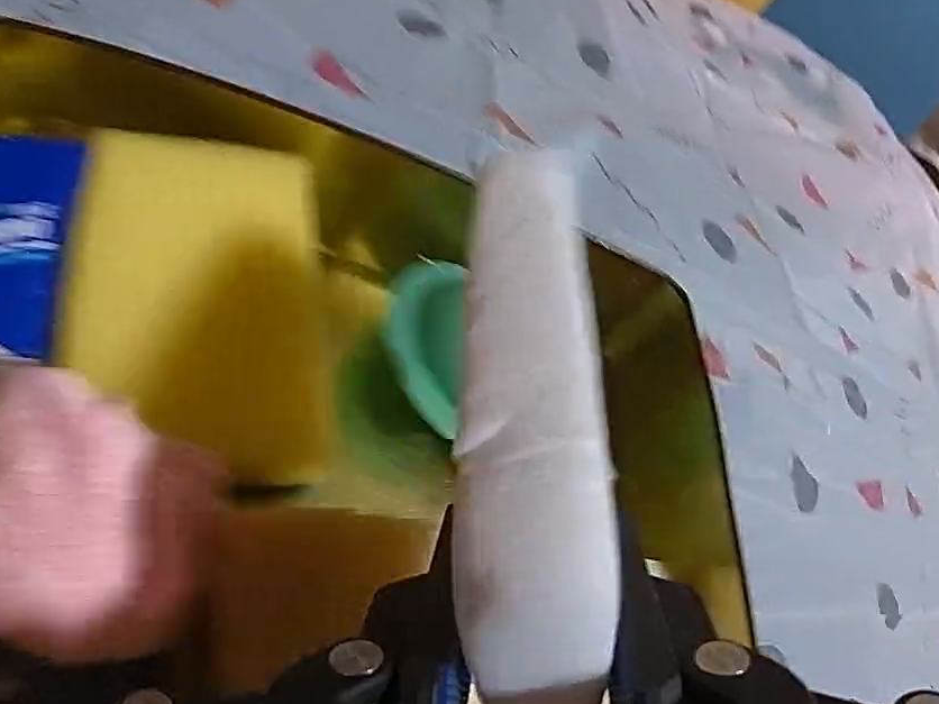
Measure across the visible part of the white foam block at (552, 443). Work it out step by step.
True span ≈ 1.8 cm
Edge pixels: (455, 446), (609, 442)
Apparent span = √((609 - 455)² + (446 - 442)²) = 154 px
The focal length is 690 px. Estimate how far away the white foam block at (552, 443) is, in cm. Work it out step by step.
Depth = focal length · true span / apparent span = 690 · 1.8 / 154 = 8.1 cm
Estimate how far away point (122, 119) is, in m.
0.184
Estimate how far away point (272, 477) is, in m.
0.153
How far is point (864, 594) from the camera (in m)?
0.324
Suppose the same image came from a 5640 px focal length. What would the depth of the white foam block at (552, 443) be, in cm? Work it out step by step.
Depth = focal length · true span / apparent span = 5640 · 1.8 / 154 = 65.9 cm
